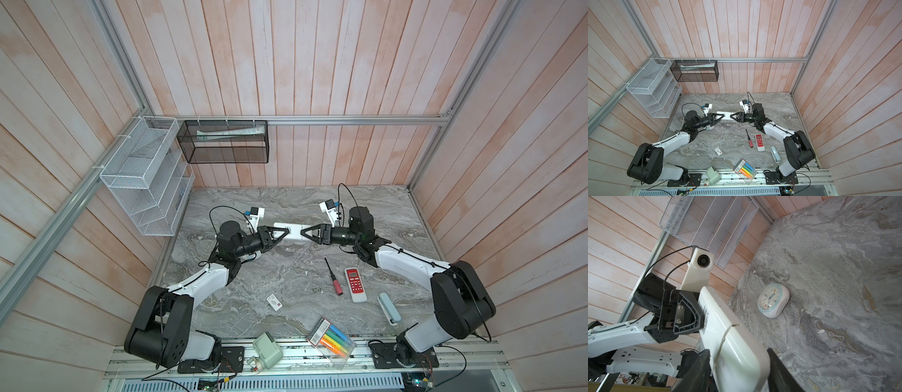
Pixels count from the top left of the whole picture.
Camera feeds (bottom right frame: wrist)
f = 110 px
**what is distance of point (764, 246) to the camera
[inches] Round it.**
Looks like 23 in.

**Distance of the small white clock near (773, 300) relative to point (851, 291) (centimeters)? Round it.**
Around 16 cm, point to point.

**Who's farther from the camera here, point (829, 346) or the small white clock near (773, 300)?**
I'd go with the small white clock near (773, 300).

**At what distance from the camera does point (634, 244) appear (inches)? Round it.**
About 20 in.

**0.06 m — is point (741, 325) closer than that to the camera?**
Nope.

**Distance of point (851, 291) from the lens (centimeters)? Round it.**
Close to 22 cm.

